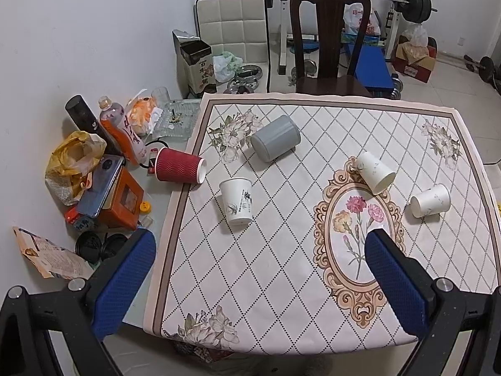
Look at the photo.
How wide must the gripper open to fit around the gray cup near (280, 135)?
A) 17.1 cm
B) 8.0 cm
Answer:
B
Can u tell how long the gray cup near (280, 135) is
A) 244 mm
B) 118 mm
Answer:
B
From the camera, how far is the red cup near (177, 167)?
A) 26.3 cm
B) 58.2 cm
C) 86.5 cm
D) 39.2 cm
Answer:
B
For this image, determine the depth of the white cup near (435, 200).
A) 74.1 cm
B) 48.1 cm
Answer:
B
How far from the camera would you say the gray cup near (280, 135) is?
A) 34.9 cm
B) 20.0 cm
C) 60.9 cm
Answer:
C
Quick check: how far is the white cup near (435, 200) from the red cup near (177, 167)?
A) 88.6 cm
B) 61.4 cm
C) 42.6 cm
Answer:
B
